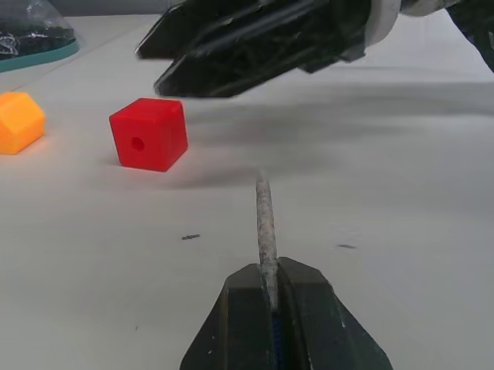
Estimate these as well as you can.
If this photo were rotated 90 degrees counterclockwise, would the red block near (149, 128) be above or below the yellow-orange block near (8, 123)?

above

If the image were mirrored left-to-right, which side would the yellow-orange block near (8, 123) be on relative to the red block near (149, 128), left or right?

right

